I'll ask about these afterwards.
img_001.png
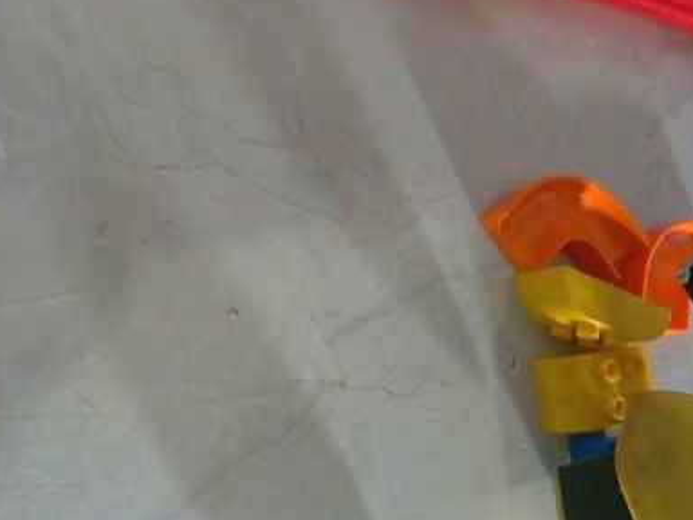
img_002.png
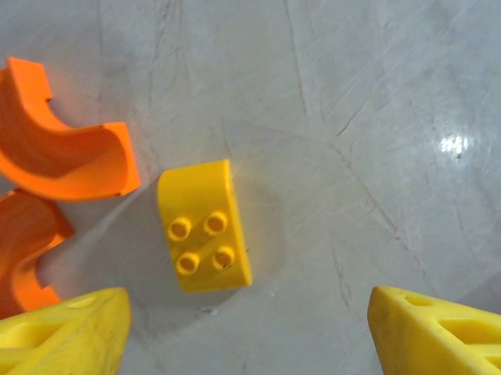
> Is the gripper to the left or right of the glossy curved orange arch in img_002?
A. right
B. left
A
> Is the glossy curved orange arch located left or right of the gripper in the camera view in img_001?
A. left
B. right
B
